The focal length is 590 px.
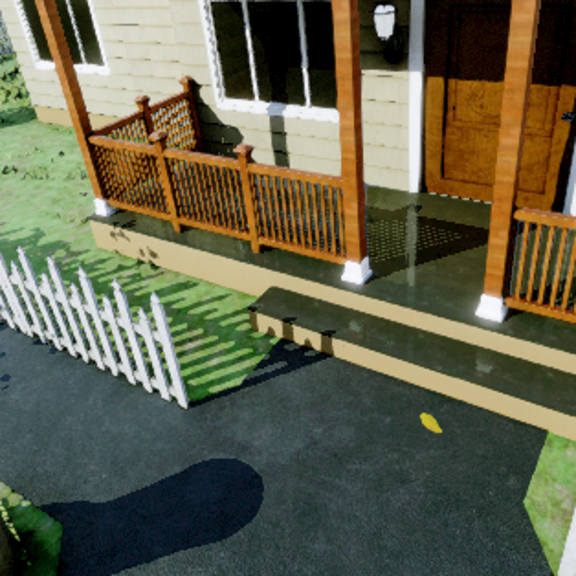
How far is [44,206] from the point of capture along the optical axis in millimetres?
8193

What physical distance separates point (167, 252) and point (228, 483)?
291 centimetres

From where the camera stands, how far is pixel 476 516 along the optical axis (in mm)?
3765

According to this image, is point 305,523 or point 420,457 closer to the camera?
point 305,523

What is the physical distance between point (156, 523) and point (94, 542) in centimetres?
41

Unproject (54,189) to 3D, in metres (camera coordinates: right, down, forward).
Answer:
(-3.45, -1.46, 8.63)

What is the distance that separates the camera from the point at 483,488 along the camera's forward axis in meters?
3.91

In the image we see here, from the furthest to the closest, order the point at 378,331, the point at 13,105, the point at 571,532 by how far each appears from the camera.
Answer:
the point at 13,105 > the point at 378,331 > the point at 571,532

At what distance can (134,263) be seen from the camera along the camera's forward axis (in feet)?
22.0

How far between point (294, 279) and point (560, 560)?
9.85 feet

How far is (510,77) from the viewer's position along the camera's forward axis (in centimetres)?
359

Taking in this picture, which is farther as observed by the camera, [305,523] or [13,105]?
[13,105]

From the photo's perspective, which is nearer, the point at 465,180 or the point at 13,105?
the point at 465,180

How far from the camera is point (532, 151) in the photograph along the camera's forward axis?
5650 mm

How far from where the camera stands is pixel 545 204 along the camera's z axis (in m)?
5.84

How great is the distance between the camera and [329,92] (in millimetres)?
6523

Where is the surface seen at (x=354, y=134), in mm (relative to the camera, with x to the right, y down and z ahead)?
(510, -1167, 4428)

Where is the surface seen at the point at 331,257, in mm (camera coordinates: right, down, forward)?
(390, -278, 5276)

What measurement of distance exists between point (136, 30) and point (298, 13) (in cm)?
360

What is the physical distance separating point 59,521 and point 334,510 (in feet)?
6.16

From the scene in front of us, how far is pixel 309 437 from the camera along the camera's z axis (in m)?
4.42

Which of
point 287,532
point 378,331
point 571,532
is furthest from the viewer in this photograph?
point 378,331

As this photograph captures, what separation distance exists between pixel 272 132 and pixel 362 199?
280 centimetres
